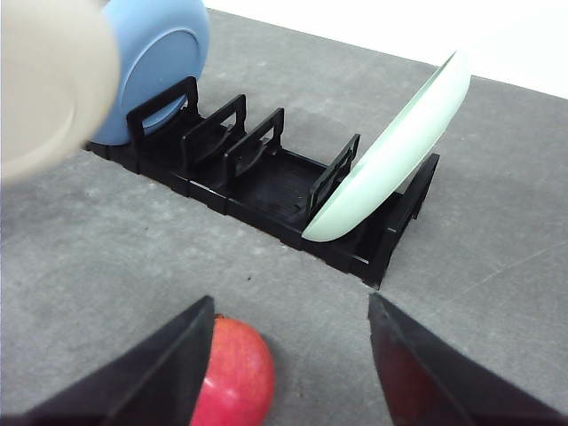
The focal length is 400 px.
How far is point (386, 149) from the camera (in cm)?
25.5
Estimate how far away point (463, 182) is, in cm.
47.4
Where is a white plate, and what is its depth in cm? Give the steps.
Position in the image: (401, 146)
Endpoints: (323, 241), (467, 68)
Size in the image = sqrt((467 - 323)^2 + (241 - 68)^2) = 225 px
Actual size: about 15.8 cm
Distance = focal length * actual size / size in the image = 400 * 15.8 / 225 = 28.1 cm
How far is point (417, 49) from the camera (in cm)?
69.0
